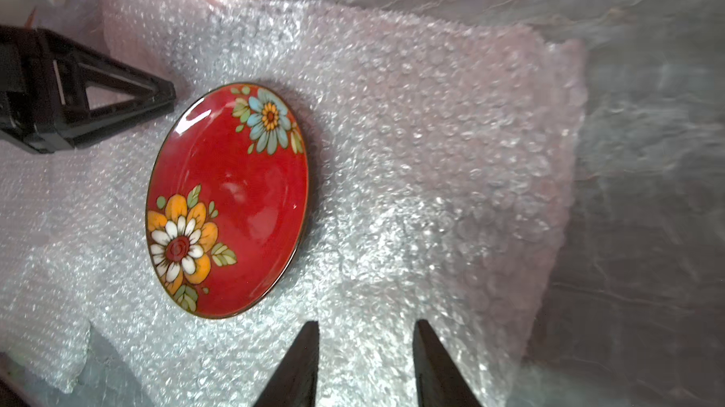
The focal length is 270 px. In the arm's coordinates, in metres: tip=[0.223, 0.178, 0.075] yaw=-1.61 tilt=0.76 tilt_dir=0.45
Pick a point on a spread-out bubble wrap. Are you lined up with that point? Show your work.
Spread-out bubble wrap: at (440, 111)
Spot straight below the gripper: (410, 302)
Offset right in the image ≈ 0.022 m
Offset up in the image ≈ 0.104 m
Image right, in the arm's axes = (cos(yaw), sin(yaw)) = (cos(-1.61), sin(-1.61)) = (-0.039, -0.999)
Image up, in the arm's axes = (-sin(yaw), cos(yaw)) = (0.999, -0.039)
Move = offset right · image right + offset up · image up = 0.022 · (-0.039, -0.999) + 0.104 · (0.999, -0.039) = (0.103, -0.026) m
Goal = tip + move = (0.223, 0.178) + (0.103, -0.026) = (0.326, 0.152) m
Distance to move = √(0.103² + (-0.026)²) = 0.106 m
Lined up (within 0.02 m)? 0.106 ≥ 0.02, so no
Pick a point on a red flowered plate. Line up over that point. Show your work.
Red flowered plate: at (228, 182)
Spot straight below the gripper: (410, 302)
Offset right in the image ≈ -0.143 m
Offset up in the image ≈ 0.074 m
Image right, in the arm's axes = (cos(yaw), sin(yaw)) = (cos(-1.61), sin(-1.61)) = (-0.039, -0.999)
Image up, in the arm's axes = (-sin(yaw), cos(yaw)) = (0.999, -0.039)
Move = offset right · image right + offset up · image up = -0.143 · (-0.039, -0.999) + 0.074 · (0.999, -0.039) = (0.080, 0.140) m
Goal = tip + move = (0.223, 0.178) + (0.080, 0.140) = (0.303, 0.318) m
Distance to move = √(0.080² + 0.140²) = 0.161 m
Lined up already (within 0.02 m)? 0.161 ≥ 0.02, so no
